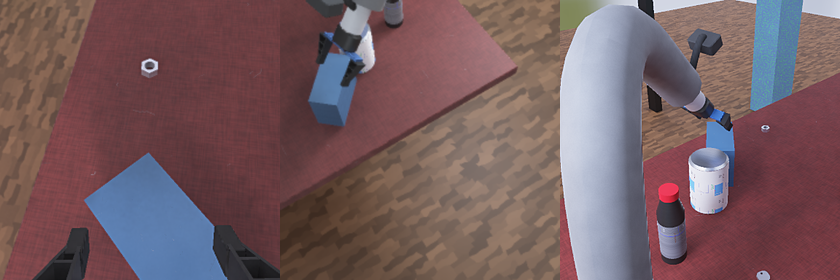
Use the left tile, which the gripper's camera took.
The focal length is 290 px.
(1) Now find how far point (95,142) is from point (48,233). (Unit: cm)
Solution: 10.6
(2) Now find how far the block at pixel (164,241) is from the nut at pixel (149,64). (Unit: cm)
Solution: 23.7
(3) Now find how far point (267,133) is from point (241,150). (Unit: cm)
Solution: 3.6
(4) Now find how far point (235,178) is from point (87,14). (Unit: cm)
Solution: 137.6
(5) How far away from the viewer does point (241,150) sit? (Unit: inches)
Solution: 12.1
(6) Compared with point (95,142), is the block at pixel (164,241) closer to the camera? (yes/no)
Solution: yes
